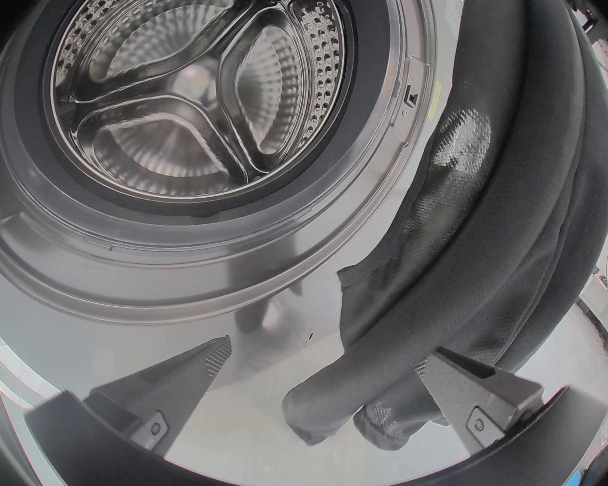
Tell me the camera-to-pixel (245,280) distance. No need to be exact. Around 0.17 meters
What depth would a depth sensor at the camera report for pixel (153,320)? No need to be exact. Around 0.13 meters
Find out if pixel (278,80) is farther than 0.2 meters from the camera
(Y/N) Y
